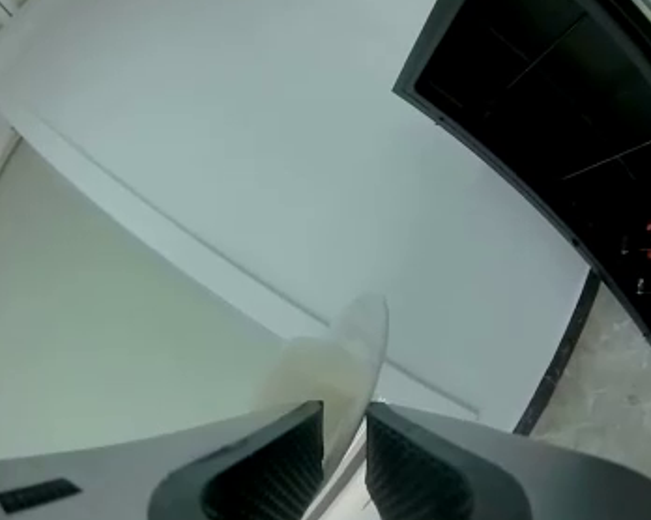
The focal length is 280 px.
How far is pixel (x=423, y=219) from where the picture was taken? 73.9 cm
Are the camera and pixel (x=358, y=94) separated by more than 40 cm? yep
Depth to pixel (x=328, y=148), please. 74.8 cm
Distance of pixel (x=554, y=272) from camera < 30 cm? nope
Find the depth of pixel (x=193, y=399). 70.7 cm
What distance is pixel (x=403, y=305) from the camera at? 72.3 cm
